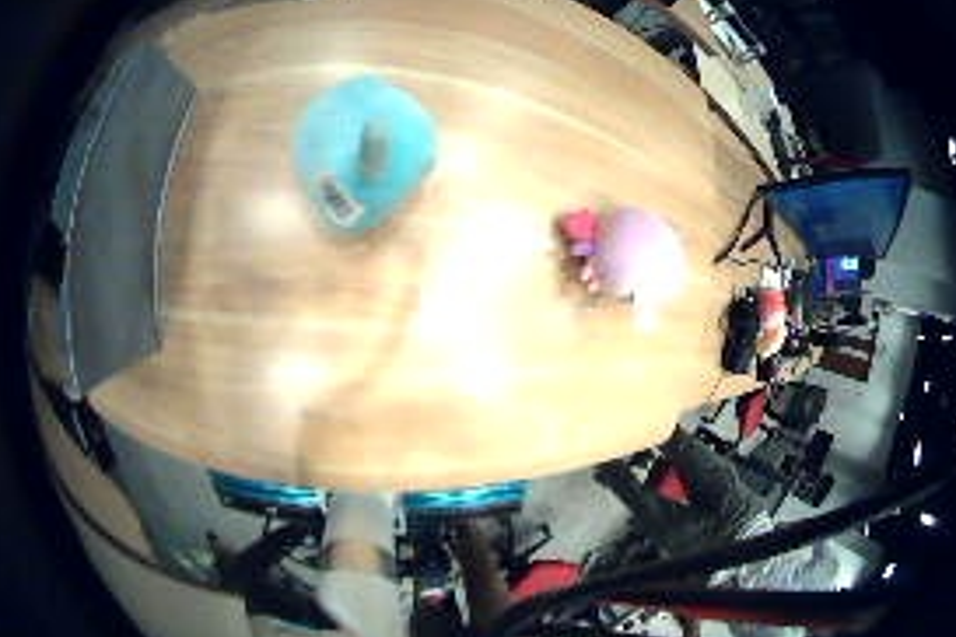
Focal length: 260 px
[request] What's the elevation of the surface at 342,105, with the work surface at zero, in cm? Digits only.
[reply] 9.0
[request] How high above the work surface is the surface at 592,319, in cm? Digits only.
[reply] 0.0
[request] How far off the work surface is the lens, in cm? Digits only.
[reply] 26.5
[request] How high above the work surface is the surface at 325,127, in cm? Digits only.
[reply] 8.8
